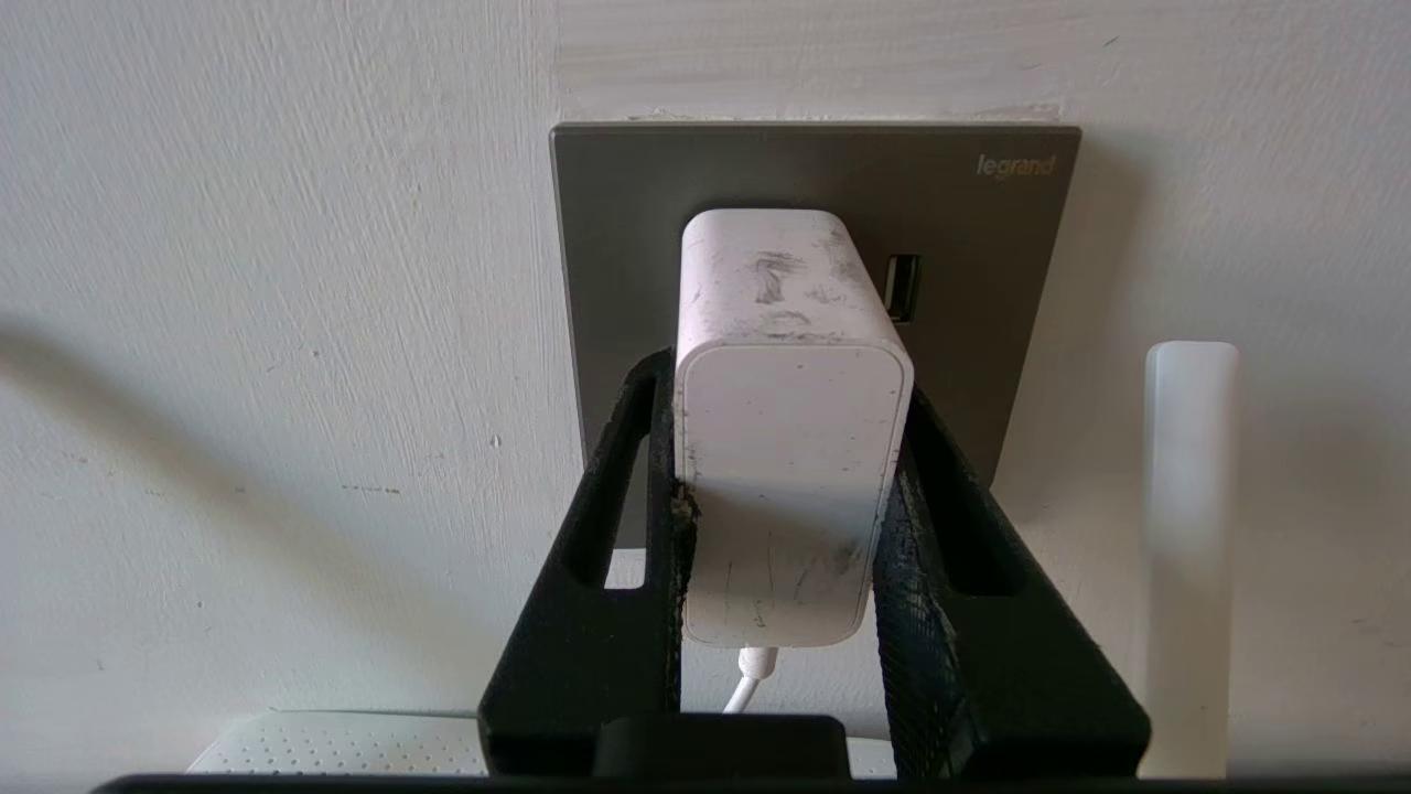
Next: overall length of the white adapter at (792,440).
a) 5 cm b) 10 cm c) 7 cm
c
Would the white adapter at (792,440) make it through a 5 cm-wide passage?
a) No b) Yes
b
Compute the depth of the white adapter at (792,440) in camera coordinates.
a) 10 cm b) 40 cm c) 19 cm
a
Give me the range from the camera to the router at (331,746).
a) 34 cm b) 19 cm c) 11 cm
b
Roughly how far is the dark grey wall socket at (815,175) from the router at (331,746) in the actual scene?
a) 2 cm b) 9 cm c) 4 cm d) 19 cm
d
